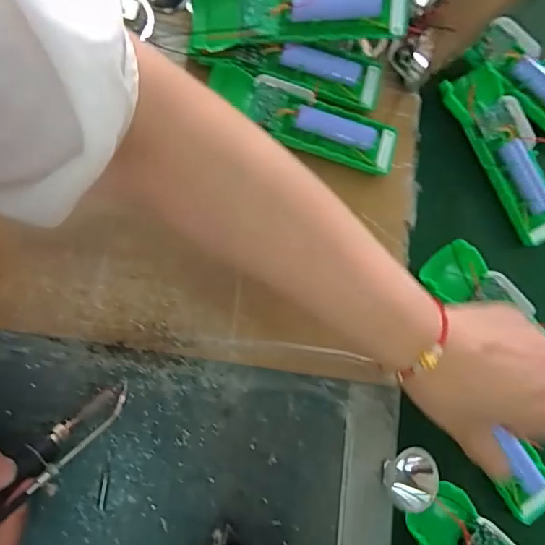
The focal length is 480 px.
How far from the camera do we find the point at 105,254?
352 millimetres

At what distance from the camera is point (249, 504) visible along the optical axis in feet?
1.15

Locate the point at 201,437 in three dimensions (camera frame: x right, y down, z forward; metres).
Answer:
(-0.058, 0.128, 0.353)

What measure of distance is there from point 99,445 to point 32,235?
167 mm

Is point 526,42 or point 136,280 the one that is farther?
point 526,42

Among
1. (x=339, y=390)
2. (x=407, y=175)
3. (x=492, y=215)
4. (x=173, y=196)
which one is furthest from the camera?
(x=492, y=215)

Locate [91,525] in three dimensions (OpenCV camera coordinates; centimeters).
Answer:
(-13.4, 18.6, 31.5)

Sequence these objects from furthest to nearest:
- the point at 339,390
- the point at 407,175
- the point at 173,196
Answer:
the point at 407,175 → the point at 339,390 → the point at 173,196

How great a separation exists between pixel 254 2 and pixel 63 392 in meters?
0.32

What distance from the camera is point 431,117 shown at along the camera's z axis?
1.670ft

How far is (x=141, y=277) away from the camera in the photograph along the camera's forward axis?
35.8 centimetres

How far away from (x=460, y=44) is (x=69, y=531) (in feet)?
1.56

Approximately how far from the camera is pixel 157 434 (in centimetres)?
34.4

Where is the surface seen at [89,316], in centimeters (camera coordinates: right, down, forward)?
(-14.2, 3.4, 34.1)

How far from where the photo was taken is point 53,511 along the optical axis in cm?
30.9

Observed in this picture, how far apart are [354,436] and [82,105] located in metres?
0.32

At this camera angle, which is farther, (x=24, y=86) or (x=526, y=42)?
(x=526, y=42)

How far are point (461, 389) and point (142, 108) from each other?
22.6 cm

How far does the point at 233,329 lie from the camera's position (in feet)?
1.22

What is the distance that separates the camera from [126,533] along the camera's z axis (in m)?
0.32

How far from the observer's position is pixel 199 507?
13.42 inches

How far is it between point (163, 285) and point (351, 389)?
0.558 ft

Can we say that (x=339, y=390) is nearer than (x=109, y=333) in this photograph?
No
